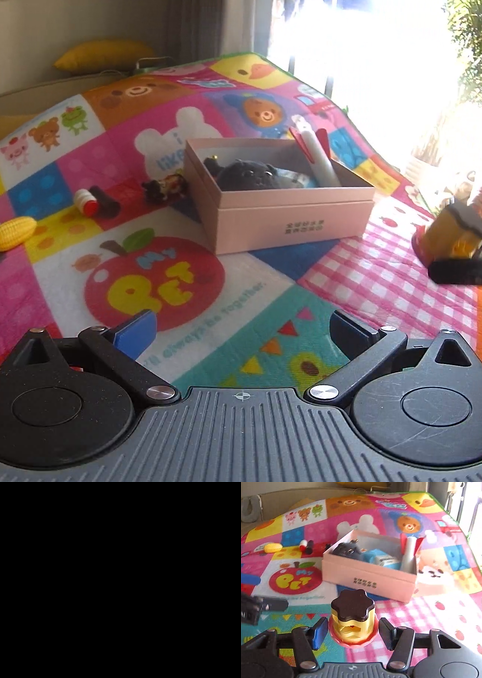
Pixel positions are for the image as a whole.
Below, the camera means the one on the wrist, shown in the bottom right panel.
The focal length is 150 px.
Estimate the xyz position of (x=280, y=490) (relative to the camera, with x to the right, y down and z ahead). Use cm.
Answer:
(-81.5, -93.8, 120.0)

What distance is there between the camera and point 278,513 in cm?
116.7

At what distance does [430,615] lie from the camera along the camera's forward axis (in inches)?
11.05

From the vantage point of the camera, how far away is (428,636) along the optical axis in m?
0.09

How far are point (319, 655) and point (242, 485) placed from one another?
2.13 meters

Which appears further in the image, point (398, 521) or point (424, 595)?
point (398, 521)

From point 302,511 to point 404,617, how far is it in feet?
1.81

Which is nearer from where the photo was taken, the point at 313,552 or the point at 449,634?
the point at 449,634

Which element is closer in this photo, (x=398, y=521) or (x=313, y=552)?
(x=313, y=552)

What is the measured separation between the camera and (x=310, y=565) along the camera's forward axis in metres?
0.39

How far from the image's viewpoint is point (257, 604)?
0.13 metres

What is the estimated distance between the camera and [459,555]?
474 millimetres

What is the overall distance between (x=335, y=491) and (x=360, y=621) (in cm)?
119.9

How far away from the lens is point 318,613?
0.844 feet

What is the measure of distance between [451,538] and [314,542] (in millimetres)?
509

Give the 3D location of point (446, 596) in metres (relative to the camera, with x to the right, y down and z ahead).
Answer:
(0.218, 0.041, 0.342)

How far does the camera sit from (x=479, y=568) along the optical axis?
1.481ft
